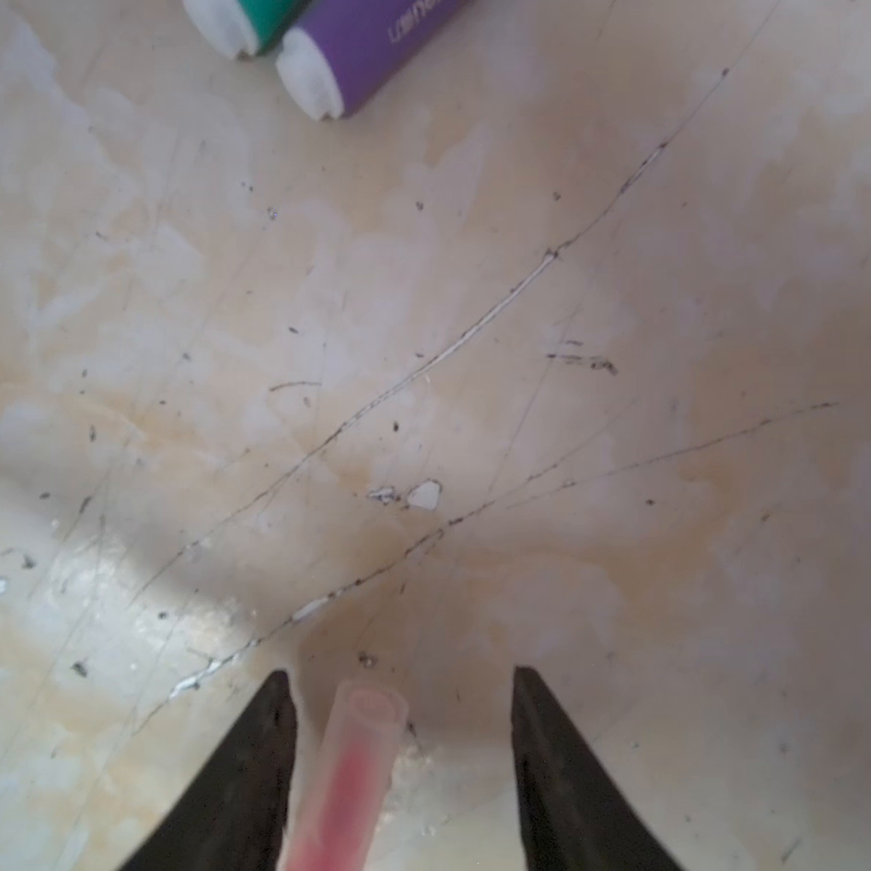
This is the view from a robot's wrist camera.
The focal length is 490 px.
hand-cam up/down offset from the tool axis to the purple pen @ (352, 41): up by 0.108 meters
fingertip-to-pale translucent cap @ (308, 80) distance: 0.114 meters
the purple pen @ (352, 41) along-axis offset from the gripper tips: 0.050 meters
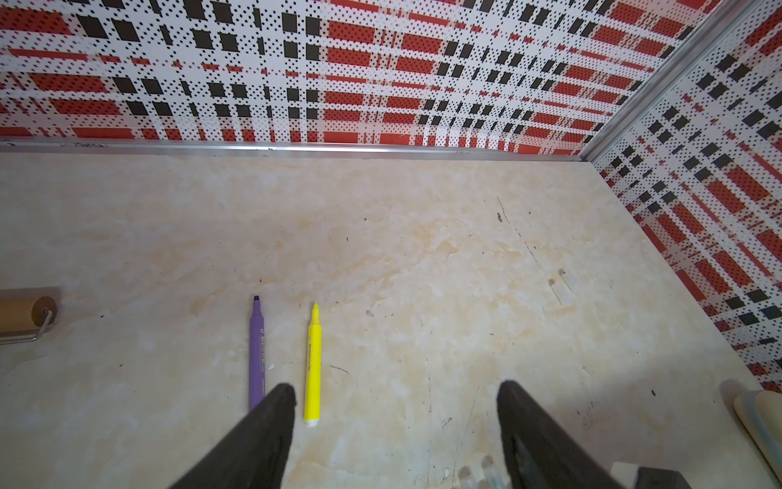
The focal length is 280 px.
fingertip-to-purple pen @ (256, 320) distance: 0.273 meters
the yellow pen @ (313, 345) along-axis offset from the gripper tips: 0.170 meters
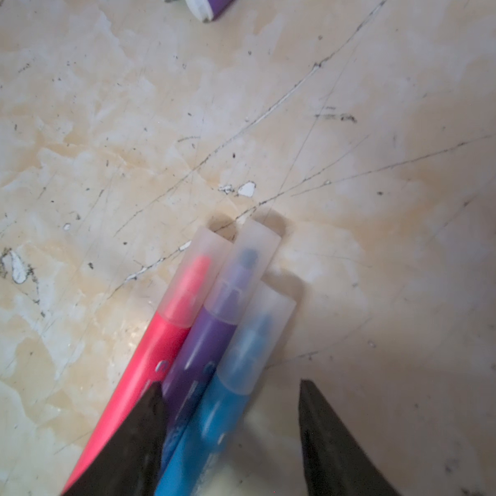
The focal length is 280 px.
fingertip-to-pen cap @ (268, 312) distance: 0.031 meters
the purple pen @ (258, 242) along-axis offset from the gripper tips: 0.035 meters
